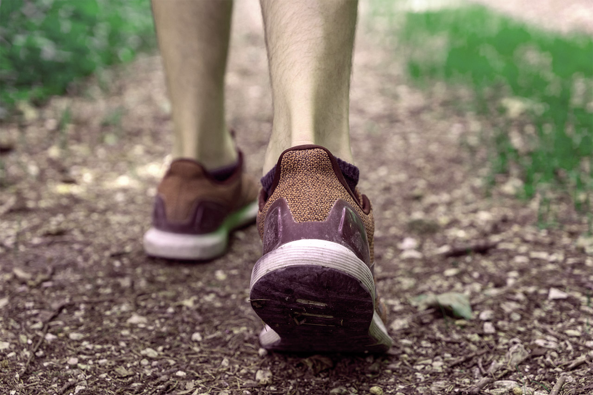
Q1. In this picture, how far from the camera is the worn rubber outsole located at x=316, y=300?
A1. Its depth is about 20.0 inches.

Q2. What distance separates the dark sock located at x=343, y=165 from the camera?
A2. I'd say 22.8 inches.

Q3. How far back from the lens is the brown shoe partially hidden?
A3. Estimated at 30.2 inches.

